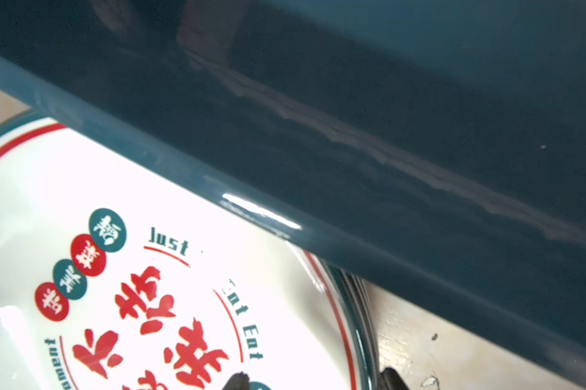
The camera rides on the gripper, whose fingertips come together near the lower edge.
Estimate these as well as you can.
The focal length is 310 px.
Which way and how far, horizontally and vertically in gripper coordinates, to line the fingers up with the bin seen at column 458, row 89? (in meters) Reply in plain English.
The in-plane displacement from the gripper axis to the bin seen at column 458, row 89 amounts to 0.058 meters to the right and 0.072 meters up.
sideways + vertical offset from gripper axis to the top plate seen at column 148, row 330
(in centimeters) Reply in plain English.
The sideways and vertical offset from the gripper's axis to the top plate seen at column 148, row 330 is 7.5 centimeters to the left and 2.5 centimeters down.
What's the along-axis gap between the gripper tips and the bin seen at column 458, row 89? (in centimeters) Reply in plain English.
Along the gripper's pointing direction, the bin seen at column 458, row 89 lies ahead of the fingertips by 6.4 centimeters.
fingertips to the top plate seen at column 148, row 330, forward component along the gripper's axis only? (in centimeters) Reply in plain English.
Along where the gripper points, the separation between its tips and the top plate seen at column 148, row 330 is 4.6 centimeters.
